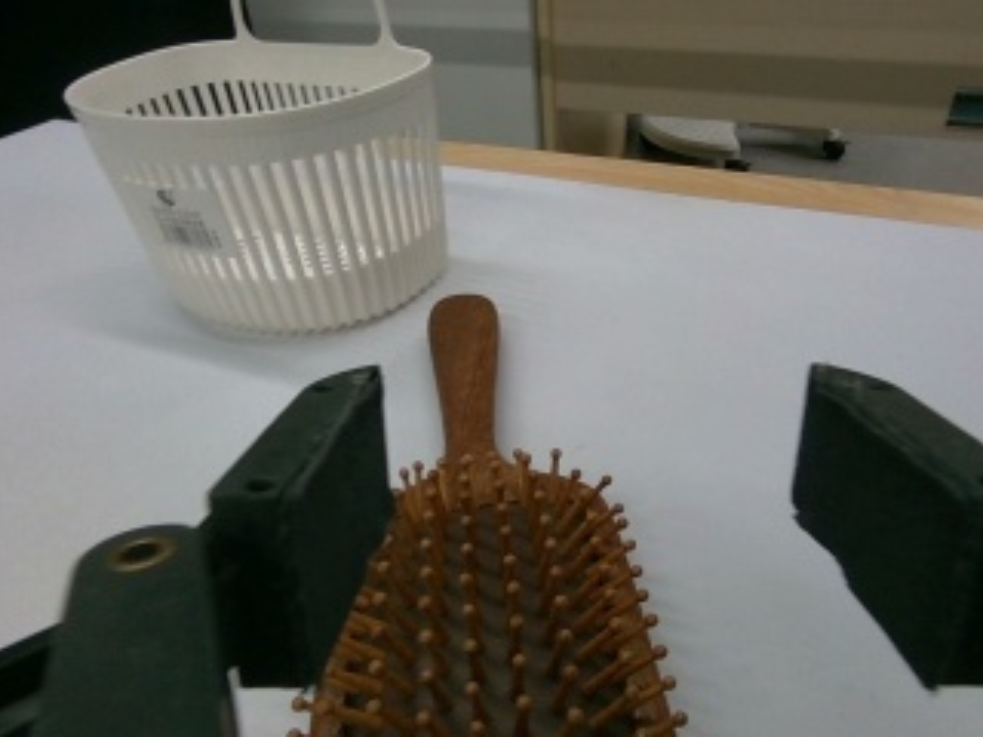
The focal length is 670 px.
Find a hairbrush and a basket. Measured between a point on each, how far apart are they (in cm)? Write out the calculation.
Hairbrush: pixel (496, 646), depth ≈ 13.5 cm
Basket: pixel (262, 142), depth ≈ 24.2 cm
Difference in the image plane ≈ 16.6 cm
Depth difference = 24.2 - 13.5 = 10.7 cm
Straight-line distance = √(difference in the image plane² + depth difference²) = √(16.6² + 10.7²) = 19.7 cm
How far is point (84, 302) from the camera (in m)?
0.340
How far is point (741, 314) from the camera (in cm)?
29.6
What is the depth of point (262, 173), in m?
0.249
